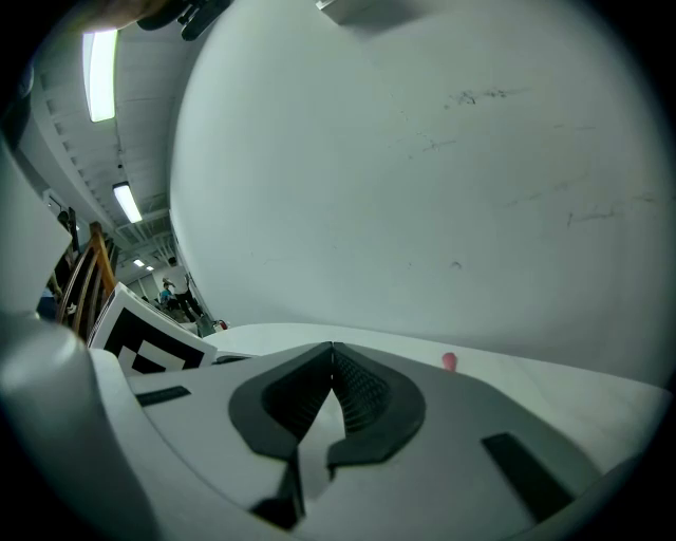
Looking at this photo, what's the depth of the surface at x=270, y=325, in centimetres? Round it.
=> 45 centimetres
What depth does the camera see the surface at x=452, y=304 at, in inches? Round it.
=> 8 inches
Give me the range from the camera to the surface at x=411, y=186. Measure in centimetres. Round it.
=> 17 centimetres
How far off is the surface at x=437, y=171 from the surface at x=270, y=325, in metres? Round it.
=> 0.52 metres
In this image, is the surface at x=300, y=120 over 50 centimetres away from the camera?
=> nope
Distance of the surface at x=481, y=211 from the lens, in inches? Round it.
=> 5 inches
